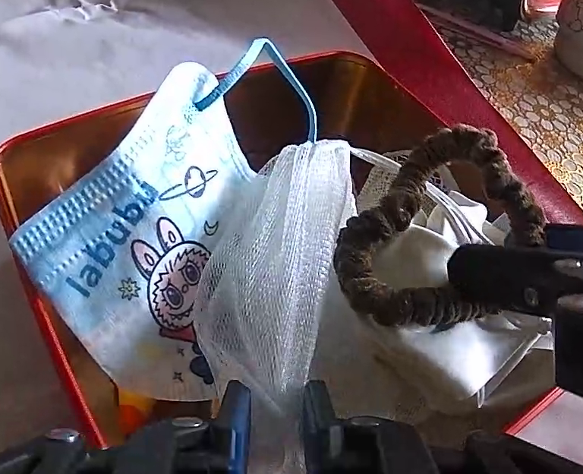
Q1. Depth reading at the spot at (325, 303), in m?
A1. Maybe 0.166 metres.

Q2. Distance of the spot at (531, 44) from the lens, in m?
A2. Roughly 0.451 metres.

Q3. Tell me the distance from the viewpoint to the spot at (149, 145). (Unit: m)
A3. 0.162 metres from the camera.

Q4. How far do you reckon the spot at (325, 303) is from the spot at (50, 154), in m?
A4. 0.124 metres

Q5. Does the spot at (208, 152) fall at a range of less than 0.4 metres from the camera? Reply YES or NO.
A5. YES

Q6. What's the distance from my viewpoint to the spot at (260, 263), in m?
A6. Roughly 0.160 metres from the viewpoint.

Q7. Is the spot at (50, 154) or the spot at (415, 391) the nearer one?
A7. The spot at (415, 391), it seems.

Q8. How distant is the spot at (531, 44) from the spot at (149, 145), in m?
A8. I'd say 0.411 metres.

